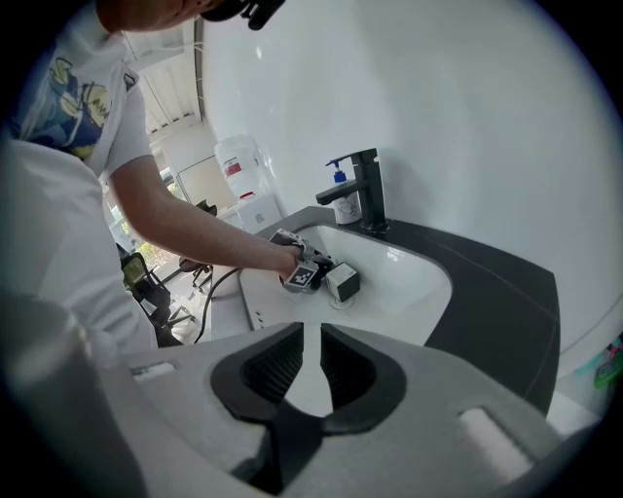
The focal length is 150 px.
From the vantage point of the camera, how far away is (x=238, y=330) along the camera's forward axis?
0.225m

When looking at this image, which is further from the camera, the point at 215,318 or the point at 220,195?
the point at 220,195

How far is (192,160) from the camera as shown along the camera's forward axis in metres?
1.987

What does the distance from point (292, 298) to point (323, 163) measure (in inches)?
17.68

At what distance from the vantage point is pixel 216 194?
2.319m

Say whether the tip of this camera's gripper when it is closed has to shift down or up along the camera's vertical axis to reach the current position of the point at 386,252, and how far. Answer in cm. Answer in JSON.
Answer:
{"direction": "up", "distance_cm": 4.9}

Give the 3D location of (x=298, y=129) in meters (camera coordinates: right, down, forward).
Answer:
(-0.053, -0.450, 0.456)

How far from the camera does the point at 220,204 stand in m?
2.399

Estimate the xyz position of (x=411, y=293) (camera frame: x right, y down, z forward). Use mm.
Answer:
(199, 87, 258)

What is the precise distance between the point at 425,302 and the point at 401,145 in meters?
0.311

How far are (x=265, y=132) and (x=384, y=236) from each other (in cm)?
79.6

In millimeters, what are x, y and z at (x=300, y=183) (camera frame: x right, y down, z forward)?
(-58, -316, 653)

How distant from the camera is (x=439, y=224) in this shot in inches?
10.27

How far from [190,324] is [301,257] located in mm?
1970

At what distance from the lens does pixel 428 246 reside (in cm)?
24.5

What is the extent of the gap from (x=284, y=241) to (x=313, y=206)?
36.4cm

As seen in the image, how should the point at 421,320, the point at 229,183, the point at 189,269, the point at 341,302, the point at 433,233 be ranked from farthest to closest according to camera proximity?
the point at 189,269 > the point at 229,183 > the point at 341,302 > the point at 433,233 > the point at 421,320

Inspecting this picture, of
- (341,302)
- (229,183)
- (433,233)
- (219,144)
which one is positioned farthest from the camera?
(229,183)

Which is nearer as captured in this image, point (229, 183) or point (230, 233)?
point (230, 233)

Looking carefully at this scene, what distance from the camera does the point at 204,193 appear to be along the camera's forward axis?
2.233 m

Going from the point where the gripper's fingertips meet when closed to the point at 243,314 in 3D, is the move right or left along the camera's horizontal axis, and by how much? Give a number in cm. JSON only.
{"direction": "left", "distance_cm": 12.3}

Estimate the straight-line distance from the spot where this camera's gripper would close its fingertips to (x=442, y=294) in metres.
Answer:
0.210

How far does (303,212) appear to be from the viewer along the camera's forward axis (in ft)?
2.084

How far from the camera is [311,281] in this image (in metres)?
0.351

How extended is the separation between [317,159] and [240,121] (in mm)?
870

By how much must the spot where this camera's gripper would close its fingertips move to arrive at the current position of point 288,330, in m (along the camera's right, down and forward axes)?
(-0.009, 0.000, -0.017)

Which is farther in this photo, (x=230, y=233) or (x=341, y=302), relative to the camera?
(x=341, y=302)
